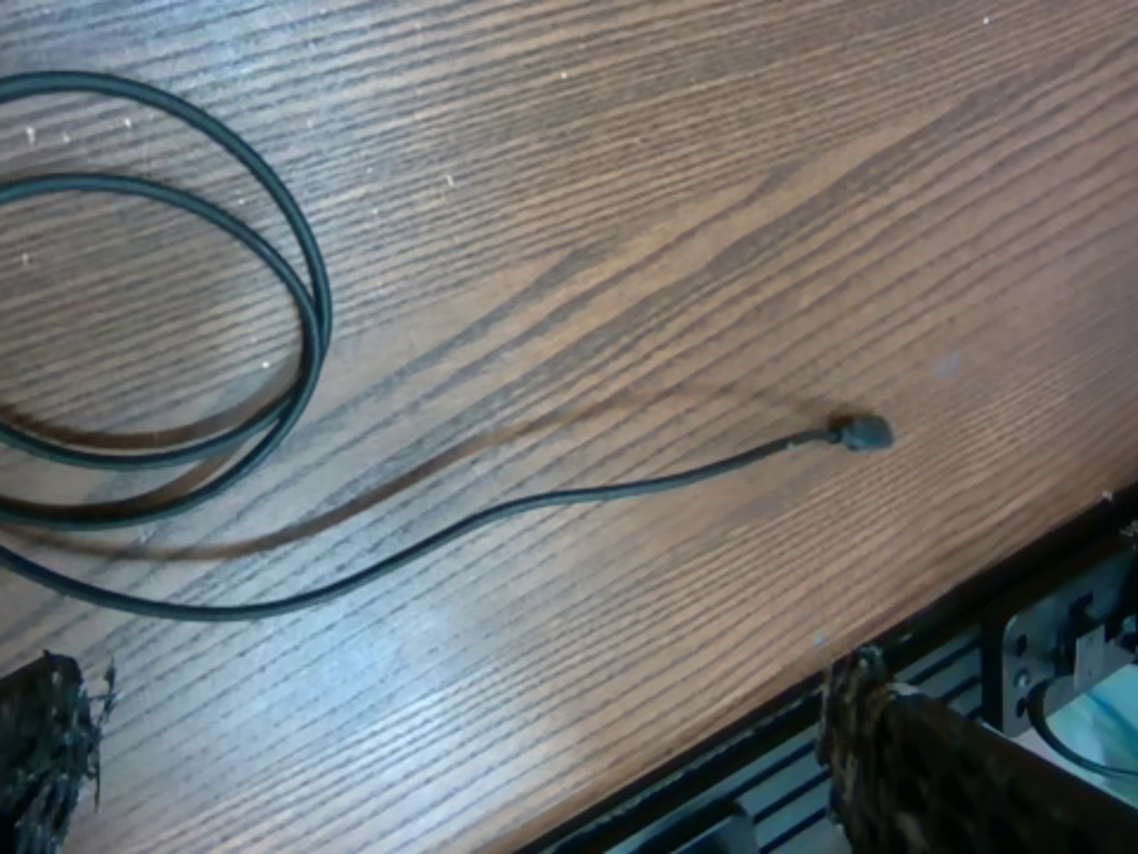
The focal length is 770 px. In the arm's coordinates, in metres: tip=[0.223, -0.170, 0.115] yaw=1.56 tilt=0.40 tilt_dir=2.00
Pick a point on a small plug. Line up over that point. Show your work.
Small plug: pixel (864, 435)
Spot straight below the gripper: (300, 427)
Offset right in the image ≈ 0.201 m
Offset up in the image ≈ -0.021 m
Image right, in the arm's axes = (cos(yaw), sin(yaw)) = (cos(1.56), sin(1.56)) = (0.011, 1.000)
Image up, in the arm's axes = (-sin(yaw), cos(yaw)) = (-1.000, 0.011)
Move = offset right · image right + offset up · image up = 0.201 · (0.011, 1.000) + (-0.021) · (-1.000, 0.011) = (0.023, 0.201) m
Goal = tip + move = (0.223, -0.170) + (0.023, 0.201) = (0.246, 0.031) m
Distance to move = √(0.023² + 0.201²) = 0.202 m
Lined up to begin with (within 0.02 m)? 0.202 ≥ 0.02, so no
